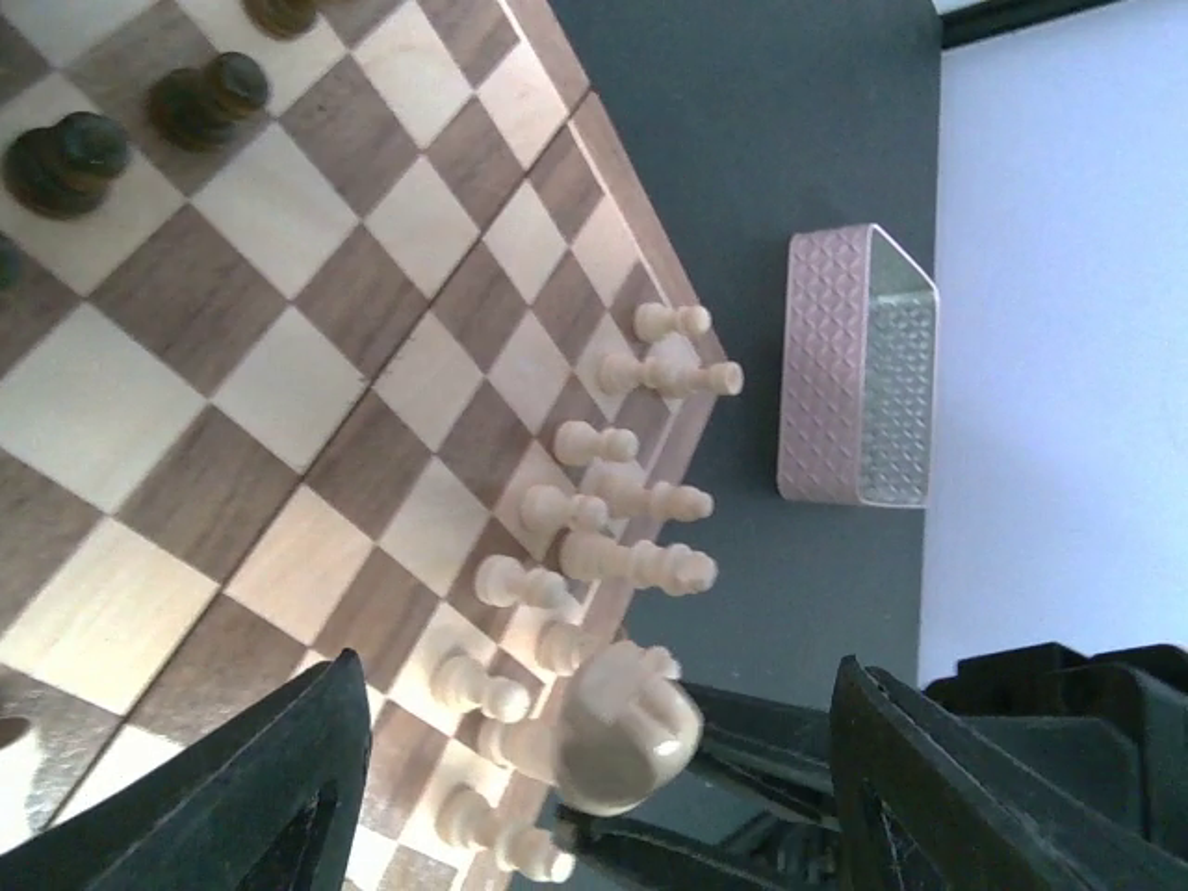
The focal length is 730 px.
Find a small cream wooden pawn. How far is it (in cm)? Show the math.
Location: (580, 444)
Edges: (555, 443), (637, 443)
Size in the image = 637 - 555 = 82 px
Actual size ≈ 2.9 cm
Distance = focal length · actual size / size in the image = 730 · 2.9 / 82 = 25.8 cm
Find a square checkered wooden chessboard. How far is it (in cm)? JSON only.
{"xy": [294, 370], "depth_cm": 17.4}
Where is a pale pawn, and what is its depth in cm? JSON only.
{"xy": [464, 687], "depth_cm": 20.6}
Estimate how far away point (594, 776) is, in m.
0.092
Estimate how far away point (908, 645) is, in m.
0.707
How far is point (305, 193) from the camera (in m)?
0.175
